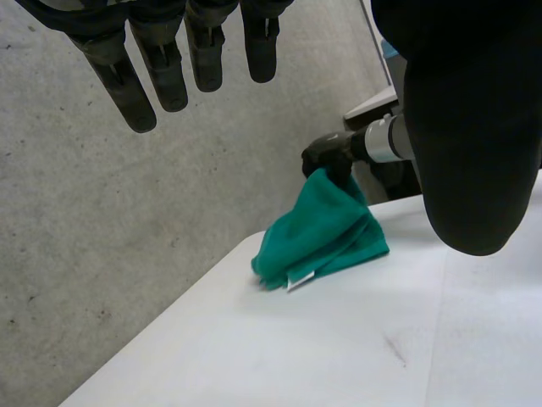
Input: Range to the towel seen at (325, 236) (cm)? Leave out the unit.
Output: 52.7
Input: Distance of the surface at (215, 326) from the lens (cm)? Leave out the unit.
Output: 53.3
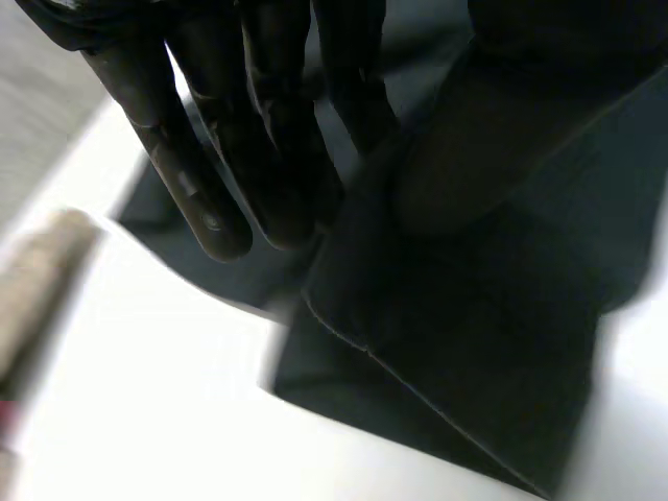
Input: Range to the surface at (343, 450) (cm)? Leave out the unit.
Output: 22.3
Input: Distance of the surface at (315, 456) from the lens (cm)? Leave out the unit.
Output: 22.2
